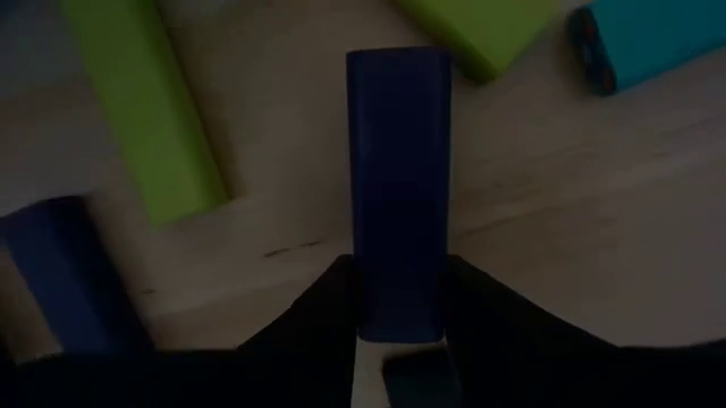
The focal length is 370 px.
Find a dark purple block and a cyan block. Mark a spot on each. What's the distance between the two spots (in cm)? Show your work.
Dark purple block: at (396, 180), depth ≈ 8.9 cm
Cyan block: at (647, 45), depth ≈ 9.7 cm
Offset in the image plane ≈ 7.7 cm
Depth offset = 9.7 − 8.9 = 0.8 cm
Distance = √(offset in the image plane² + depth offset²) = √(7.7² + 0.8²) = 7.7 cm
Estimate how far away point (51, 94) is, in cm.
13.4
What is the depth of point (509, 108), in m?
0.118
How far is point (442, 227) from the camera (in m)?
0.091
